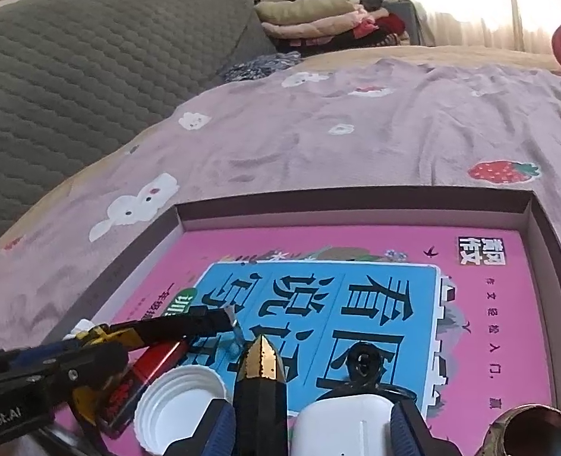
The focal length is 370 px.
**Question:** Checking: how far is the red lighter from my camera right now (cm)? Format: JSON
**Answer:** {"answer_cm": 19.0}

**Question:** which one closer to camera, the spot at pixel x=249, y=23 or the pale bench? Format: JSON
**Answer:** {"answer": null}

